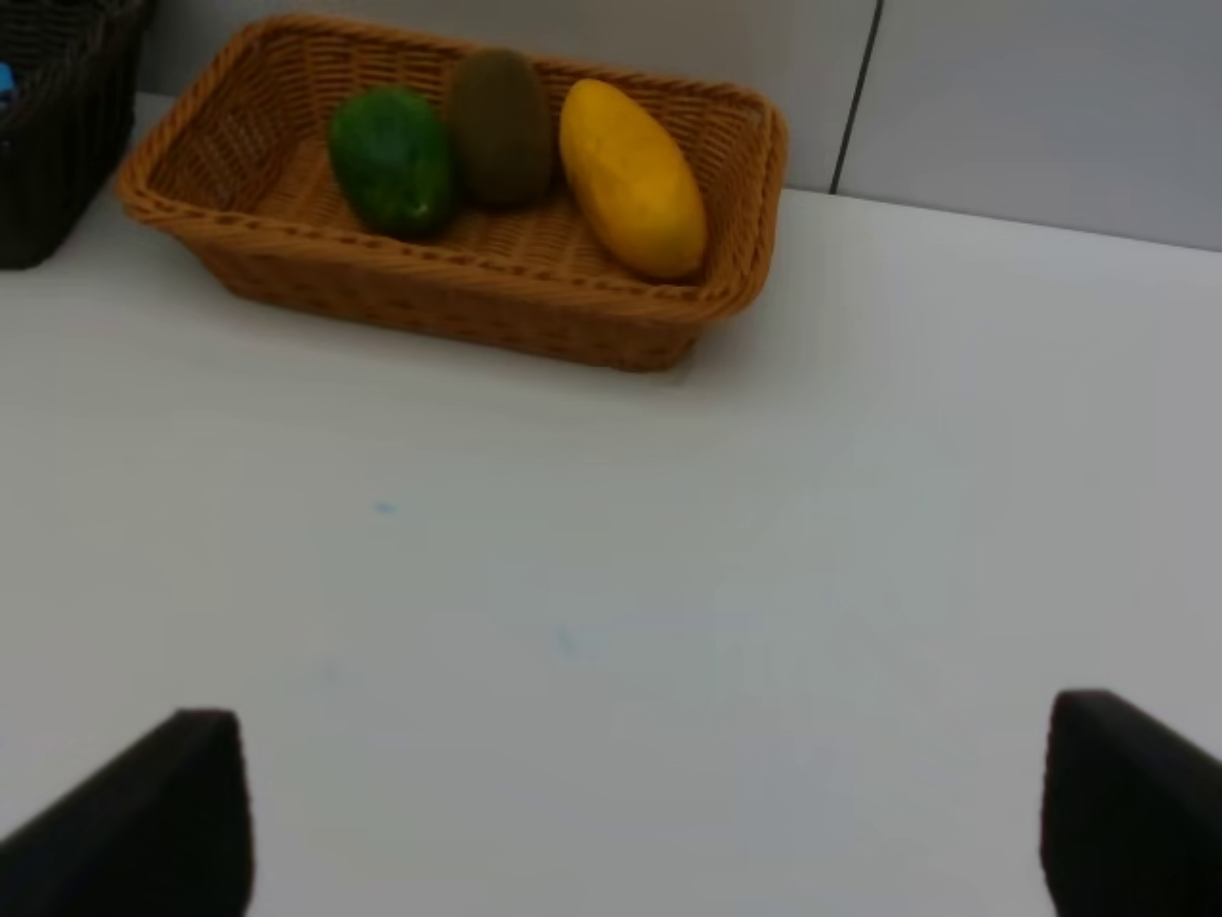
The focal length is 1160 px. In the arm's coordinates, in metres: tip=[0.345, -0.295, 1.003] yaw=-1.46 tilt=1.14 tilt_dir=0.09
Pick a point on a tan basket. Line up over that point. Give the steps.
Tan basket: at (478, 306)
Where the gripper would land: below the picture
Error right in the picture ~ -0.039 m
Error up in the picture ~ 0.356 m
Picture right, in the arm's axes = (cos(yaw), sin(yaw)) = (cos(-1.46), sin(-1.46)) = (0.111, -0.994)
Picture up, in the arm's axes = (-sin(yaw), cos(yaw)) = (0.994, 0.111)
Move = error right * picture right + error up * picture up = -0.039 * (0.111, -0.994) + 0.356 * (0.994, 0.111) = (0.350, 0.078) m
Goal = tip + move = (0.345, -0.295) + (0.350, 0.078) = (0.695, -0.217) m
Length of the move = sqrt(0.350**2 + 0.078**2) = 0.359 m
Already lined up (within 0.02 m)? 0.359 >= 0.02, so no
